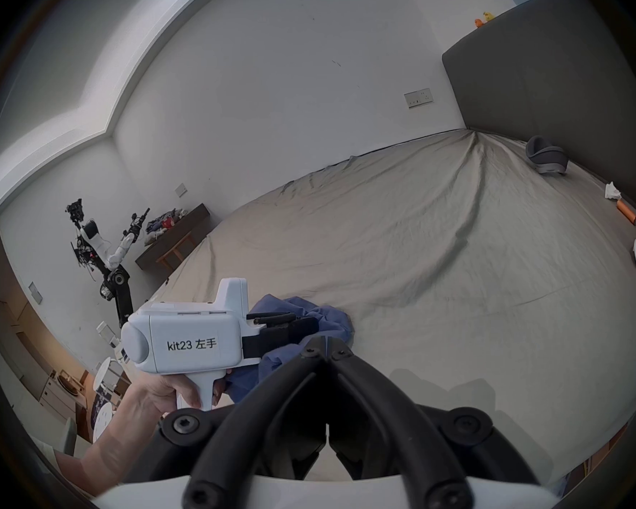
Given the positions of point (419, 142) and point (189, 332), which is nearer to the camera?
point (189, 332)

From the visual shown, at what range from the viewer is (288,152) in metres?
1.344

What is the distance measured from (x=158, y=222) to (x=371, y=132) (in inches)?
77.93

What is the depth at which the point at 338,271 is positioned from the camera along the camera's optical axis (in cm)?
38.8

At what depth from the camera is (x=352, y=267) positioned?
37.7 centimetres

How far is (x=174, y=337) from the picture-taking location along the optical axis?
134 mm

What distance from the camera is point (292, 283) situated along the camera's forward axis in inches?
16.86

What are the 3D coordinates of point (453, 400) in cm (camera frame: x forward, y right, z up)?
(13.6, 12.9, -14.3)

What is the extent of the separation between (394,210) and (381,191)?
15.1 centimetres

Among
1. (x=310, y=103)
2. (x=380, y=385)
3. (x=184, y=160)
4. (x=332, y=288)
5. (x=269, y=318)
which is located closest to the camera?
(x=380, y=385)

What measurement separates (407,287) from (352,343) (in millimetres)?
113

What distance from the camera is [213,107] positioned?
1.196 m

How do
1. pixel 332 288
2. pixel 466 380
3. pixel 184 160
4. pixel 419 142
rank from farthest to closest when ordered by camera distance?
pixel 184 160 > pixel 419 142 > pixel 332 288 > pixel 466 380

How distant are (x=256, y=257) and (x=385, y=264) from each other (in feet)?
1.410

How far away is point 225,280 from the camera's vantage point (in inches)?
8.09

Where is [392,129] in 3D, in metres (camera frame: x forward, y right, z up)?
(1.088, 0.464, 0.794)

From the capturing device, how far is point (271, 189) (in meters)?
1.555

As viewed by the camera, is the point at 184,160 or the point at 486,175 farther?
the point at 184,160

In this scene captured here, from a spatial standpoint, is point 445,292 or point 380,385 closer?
point 380,385

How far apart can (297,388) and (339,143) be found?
141.4 centimetres

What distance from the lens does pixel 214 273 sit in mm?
697

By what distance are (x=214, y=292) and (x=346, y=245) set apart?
0.431 meters

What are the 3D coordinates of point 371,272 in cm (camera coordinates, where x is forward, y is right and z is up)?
(34.2, 9.1, -3.2)
